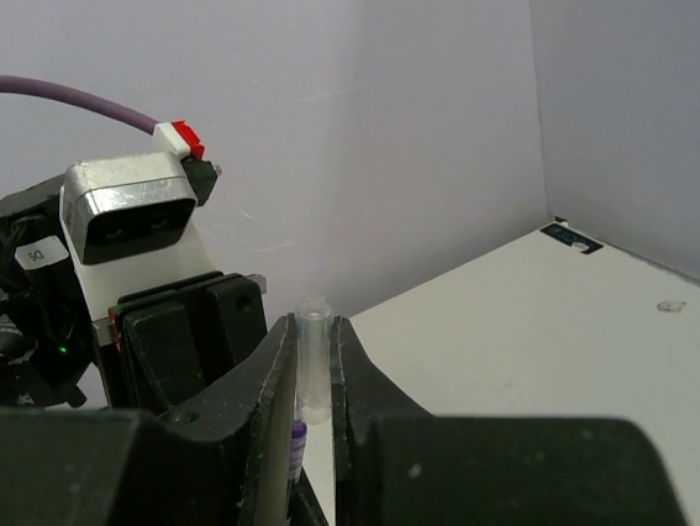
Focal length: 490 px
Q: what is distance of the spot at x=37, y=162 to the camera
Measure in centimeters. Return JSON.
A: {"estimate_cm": 56.9}
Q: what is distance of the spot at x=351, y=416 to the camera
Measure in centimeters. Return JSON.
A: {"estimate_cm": 7.6}
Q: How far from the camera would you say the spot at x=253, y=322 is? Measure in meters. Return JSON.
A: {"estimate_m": 0.212}
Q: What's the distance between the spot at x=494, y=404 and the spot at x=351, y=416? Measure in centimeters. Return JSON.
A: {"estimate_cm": 52.6}
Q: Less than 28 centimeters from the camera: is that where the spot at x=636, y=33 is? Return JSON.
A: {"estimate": false}
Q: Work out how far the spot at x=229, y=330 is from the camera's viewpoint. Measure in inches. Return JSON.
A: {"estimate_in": 8.0}
